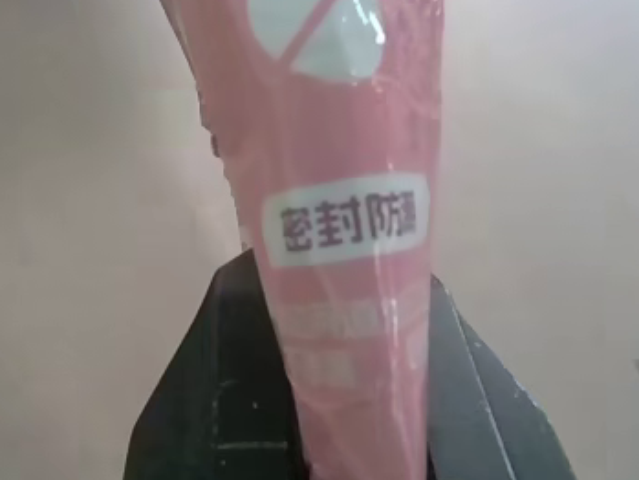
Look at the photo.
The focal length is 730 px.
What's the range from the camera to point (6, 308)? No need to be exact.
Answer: That's 16cm.
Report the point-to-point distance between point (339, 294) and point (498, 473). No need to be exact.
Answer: Straight line: 2cm.
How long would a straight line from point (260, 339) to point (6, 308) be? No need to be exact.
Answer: Looks like 11cm.
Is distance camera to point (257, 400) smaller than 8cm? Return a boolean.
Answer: True
